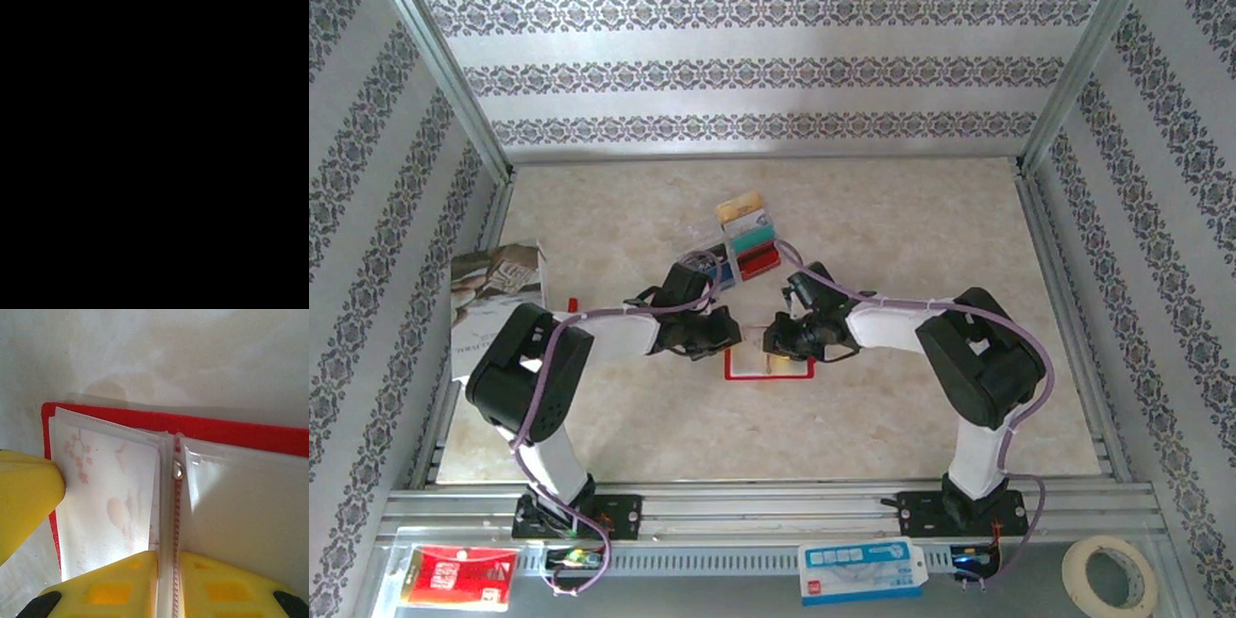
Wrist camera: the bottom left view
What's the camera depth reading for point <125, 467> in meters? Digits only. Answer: 0.093
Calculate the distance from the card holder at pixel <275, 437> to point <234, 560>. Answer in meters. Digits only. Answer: 0.038
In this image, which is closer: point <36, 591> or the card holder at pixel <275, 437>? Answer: card holder at pixel <275, 437>
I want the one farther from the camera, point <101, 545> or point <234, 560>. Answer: point <101, 545>
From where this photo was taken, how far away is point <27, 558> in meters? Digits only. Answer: 0.197
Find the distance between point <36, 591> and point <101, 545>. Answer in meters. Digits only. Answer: 0.127
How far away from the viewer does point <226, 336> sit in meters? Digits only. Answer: 0.067
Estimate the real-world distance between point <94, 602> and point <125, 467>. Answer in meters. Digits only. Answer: 0.042
